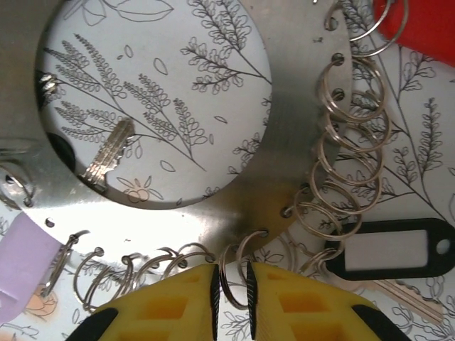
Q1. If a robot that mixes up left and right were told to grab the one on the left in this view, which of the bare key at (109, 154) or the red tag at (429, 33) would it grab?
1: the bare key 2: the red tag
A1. 2

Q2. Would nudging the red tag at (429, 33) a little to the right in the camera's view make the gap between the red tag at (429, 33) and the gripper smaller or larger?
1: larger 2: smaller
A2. 1

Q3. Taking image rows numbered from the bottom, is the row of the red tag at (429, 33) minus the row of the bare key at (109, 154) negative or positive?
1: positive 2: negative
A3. 1

